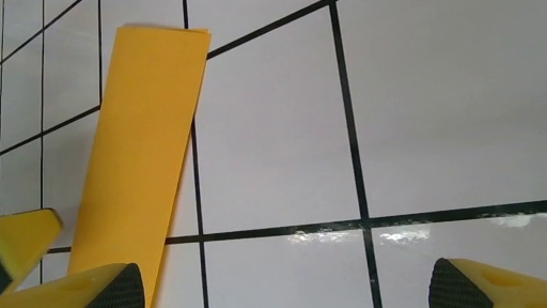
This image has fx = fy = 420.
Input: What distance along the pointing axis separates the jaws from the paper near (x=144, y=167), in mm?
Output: 161 millimetres
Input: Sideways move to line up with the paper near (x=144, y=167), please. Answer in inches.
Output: left by 3.4 inches
